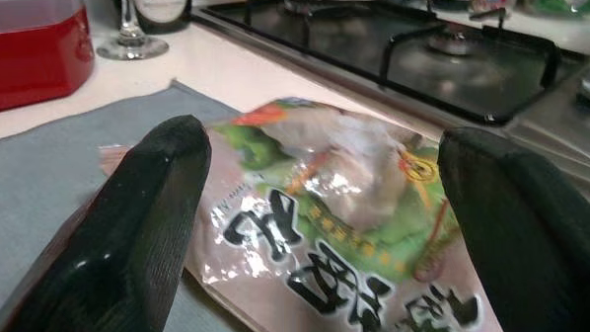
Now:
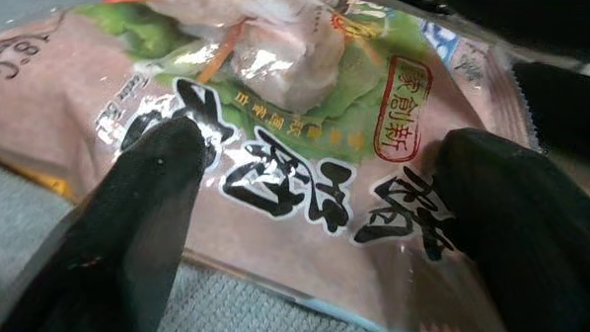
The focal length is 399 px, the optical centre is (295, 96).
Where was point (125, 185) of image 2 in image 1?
on the gripper
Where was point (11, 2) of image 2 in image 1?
[113, 129]
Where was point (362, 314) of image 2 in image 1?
out of view
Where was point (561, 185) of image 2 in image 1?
on the gripper
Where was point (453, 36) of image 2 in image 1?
hidden
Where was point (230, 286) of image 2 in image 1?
out of view
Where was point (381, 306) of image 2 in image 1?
out of view
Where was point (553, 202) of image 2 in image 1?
on the gripper
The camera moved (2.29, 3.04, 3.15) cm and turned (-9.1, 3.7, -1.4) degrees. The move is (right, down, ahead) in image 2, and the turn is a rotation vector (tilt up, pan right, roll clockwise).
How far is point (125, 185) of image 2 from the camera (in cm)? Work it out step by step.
Match in image 1: it moves with the camera, so can't triangulate
Depth ≈ 6.5 cm
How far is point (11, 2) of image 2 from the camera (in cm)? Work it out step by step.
Match in image 1: (113, 129)
Lens distortion: small
Without the rotation = (113, 129) rotated by (9.1, -3.7, 1.4) degrees = (81, 61)
Disparity in x = 81 - 11 = 70 px
Pixels from centre = 81 - 295 = -214 px
Depth = (focal length · move right - pixels from centre · move ahead) / disparity = (399 · 2.29 - (-214) · 3.15) / 70 = (913.71 - (-674.1)) / 70 = 1587.81 / 70 = 22.7 cm
